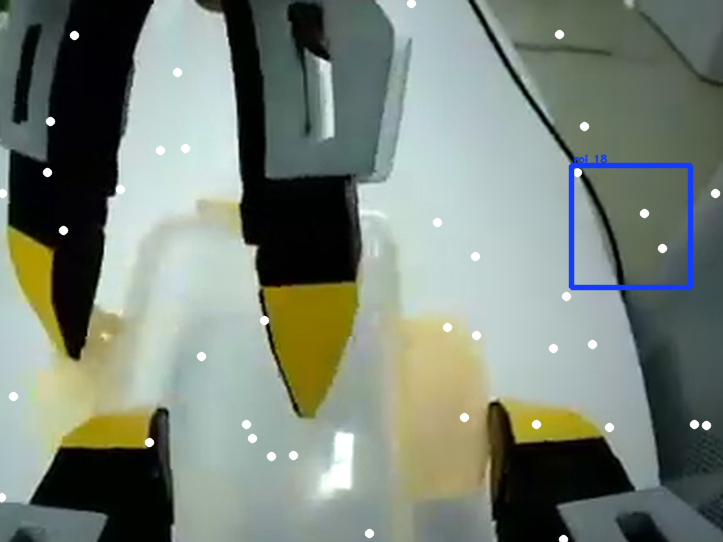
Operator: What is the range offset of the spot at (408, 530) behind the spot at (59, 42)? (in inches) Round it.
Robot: 4 inches
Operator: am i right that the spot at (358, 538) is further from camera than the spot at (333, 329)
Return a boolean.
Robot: true
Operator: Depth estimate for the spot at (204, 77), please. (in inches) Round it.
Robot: 14 inches
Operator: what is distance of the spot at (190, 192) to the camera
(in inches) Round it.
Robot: 11 inches
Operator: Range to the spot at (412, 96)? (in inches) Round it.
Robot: 13 inches
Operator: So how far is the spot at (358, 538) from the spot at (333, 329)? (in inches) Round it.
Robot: 5 inches
